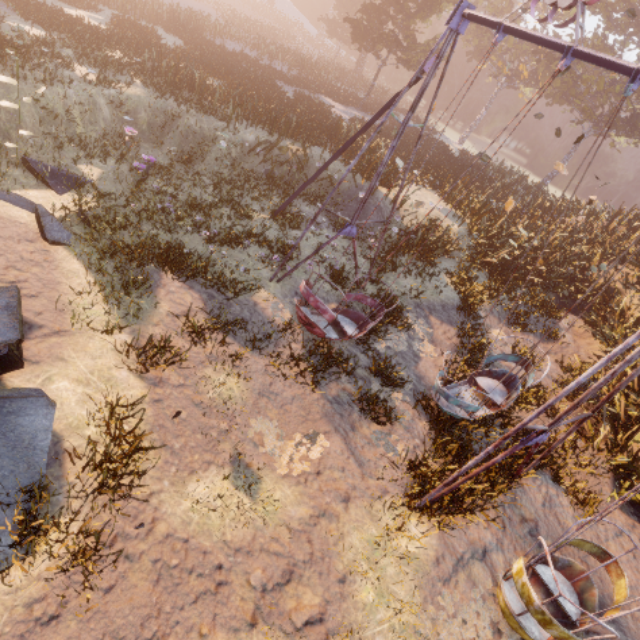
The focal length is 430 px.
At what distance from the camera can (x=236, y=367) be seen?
24.7 feet

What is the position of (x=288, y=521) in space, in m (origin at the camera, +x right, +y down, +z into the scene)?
(-0.45, 2.78, 5.78)

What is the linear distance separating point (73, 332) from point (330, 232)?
31.6ft

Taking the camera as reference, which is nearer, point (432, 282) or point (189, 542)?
point (189, 542)

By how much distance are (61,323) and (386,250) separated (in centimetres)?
1055

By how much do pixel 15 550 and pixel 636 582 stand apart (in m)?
9.77

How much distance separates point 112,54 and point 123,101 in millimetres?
4791

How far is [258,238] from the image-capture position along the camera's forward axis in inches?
446

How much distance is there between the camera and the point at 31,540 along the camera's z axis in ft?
13.0

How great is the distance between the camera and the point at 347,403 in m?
8.37

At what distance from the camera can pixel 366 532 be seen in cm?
617

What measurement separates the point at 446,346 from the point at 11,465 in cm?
1015

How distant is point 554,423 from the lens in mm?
6742

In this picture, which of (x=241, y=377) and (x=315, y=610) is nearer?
(x=315, y=610)

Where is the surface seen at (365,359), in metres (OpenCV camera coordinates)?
(1.00, 0.93, 10.02)

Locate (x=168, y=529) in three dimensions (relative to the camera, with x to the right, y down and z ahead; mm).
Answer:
(-1838, 2539, 4924)

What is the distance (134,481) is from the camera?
17.1ft

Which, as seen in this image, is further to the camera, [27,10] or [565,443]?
[27,10]

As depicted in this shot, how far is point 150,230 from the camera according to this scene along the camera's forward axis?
32.0ft

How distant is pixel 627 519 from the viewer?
9.33 metres

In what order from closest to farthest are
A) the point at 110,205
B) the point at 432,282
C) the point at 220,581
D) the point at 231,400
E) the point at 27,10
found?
the point at 220,581
the point at 231,400
the point at 110,205
the point at 432,282
the point at 27,10

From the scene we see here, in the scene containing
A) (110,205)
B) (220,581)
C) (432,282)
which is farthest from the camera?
(432,282)

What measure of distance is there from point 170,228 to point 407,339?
22.0 ft
